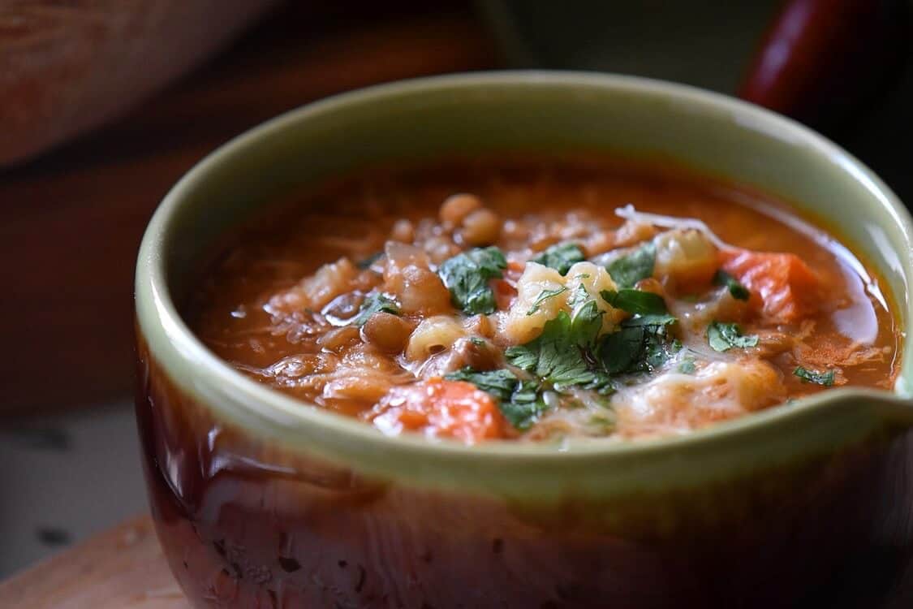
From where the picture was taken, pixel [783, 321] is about 28.9 cm away.
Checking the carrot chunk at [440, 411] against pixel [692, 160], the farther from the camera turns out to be pixel [692, 160].
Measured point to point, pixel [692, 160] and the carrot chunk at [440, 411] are 10.0 cm apart.
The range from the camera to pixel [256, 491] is 23.8 cm.
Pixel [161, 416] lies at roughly 25.1 cm from the camera.
